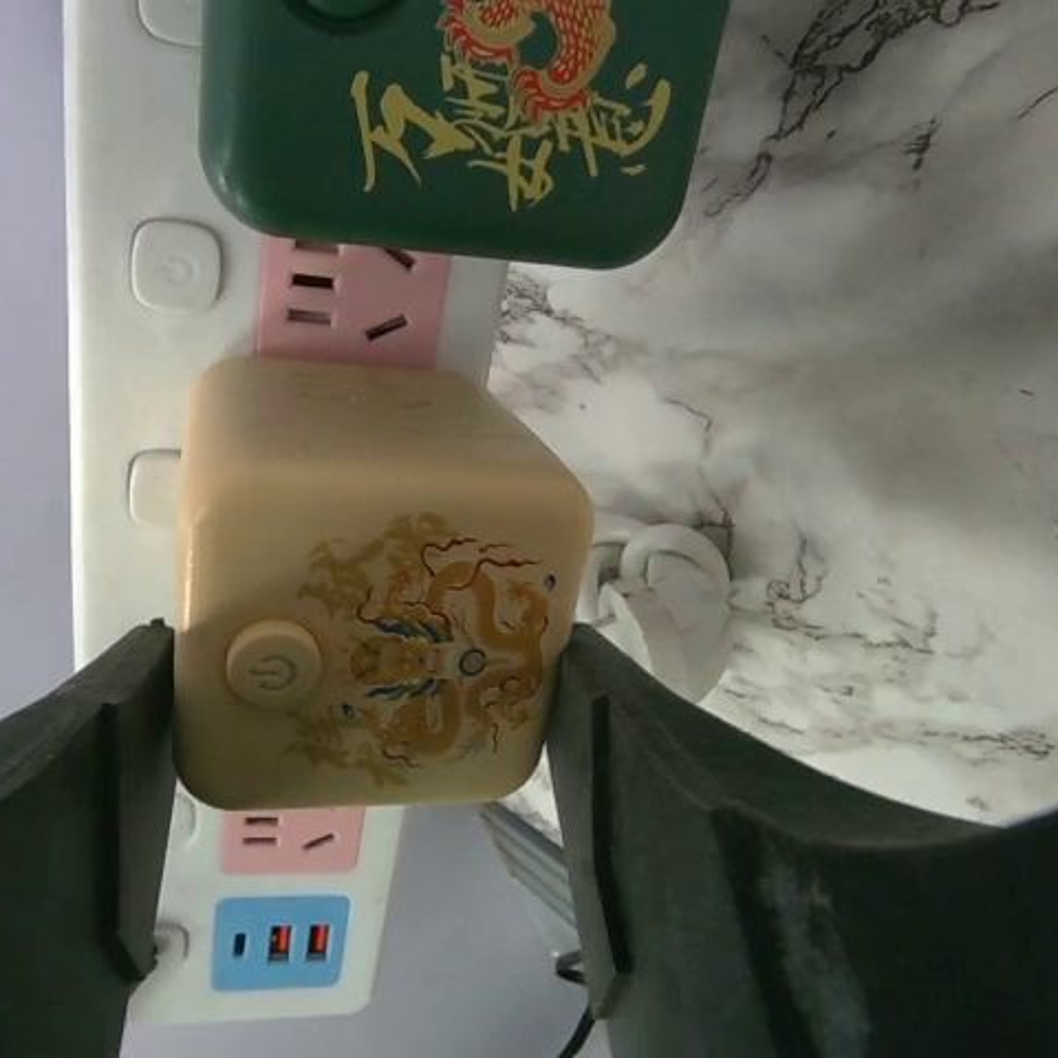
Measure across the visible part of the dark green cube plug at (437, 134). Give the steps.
Actual size ≈ 6.1 cm
Endpoints: (199, 134), (699, 134)
Size in pixels = 699 − 199 = 500 px
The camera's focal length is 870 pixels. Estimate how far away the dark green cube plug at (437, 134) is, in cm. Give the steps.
Distance from the camera = focal length × actual size ÷ size in pixels = 870 × 6.1 ÷ 500 = 10.6 cm
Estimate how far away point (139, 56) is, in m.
0.12
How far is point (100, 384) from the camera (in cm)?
14.9
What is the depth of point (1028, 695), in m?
0.17
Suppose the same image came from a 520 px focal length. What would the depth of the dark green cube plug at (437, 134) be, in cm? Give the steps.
Distance from the camera = focal length × actual size ÷ size in pixels = 520 × 6.1 ÷ 500 = 6.3 cm
